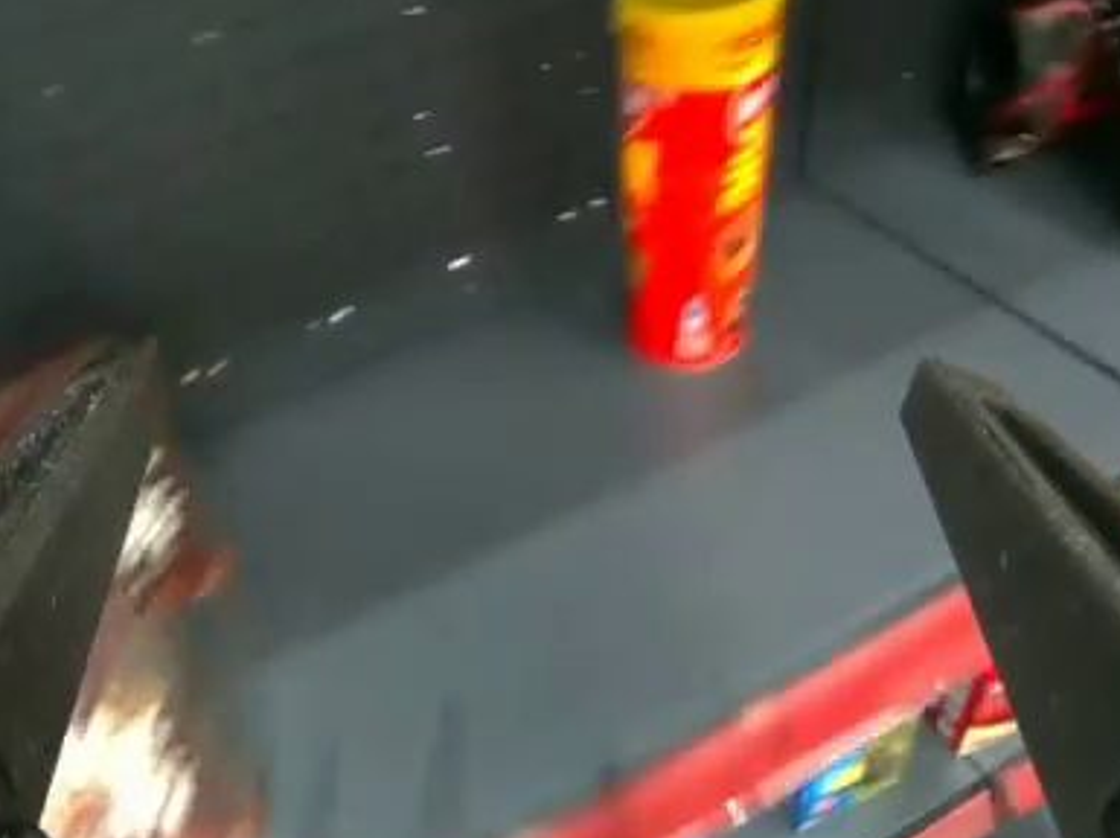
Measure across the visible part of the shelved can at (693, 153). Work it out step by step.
True span: about 6.5 cm
Endpoints: (623, 146), (768, 161)
Apparent span = sqrt((768 - 623)^2 + (161 - 146)^2) = 146 px
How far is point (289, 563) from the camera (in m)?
0.466
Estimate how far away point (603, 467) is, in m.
0.480
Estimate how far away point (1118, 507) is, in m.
0.093
